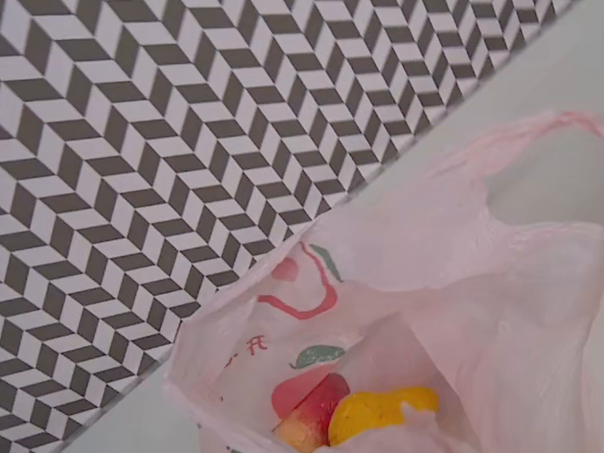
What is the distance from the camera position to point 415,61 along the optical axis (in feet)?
2.10

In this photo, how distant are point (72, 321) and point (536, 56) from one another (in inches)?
21.47

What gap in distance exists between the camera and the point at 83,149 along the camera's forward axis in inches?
21.65

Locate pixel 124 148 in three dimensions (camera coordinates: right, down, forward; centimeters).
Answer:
(-15.2, -6.3, 56.4)

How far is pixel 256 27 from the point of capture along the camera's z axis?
56.2 centimetres

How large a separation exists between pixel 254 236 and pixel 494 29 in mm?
352

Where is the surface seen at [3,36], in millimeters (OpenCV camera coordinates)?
(-218, -132, 493)

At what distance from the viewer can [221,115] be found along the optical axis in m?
0.59

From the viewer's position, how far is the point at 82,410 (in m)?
0.66

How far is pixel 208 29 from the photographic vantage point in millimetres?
547

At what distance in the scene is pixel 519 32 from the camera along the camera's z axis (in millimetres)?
658

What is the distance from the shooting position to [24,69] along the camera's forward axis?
0.51 m

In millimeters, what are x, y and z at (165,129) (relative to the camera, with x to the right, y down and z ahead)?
(-118, -81, 570)

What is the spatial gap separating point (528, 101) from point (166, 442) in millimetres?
463

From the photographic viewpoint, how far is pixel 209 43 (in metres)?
0.55
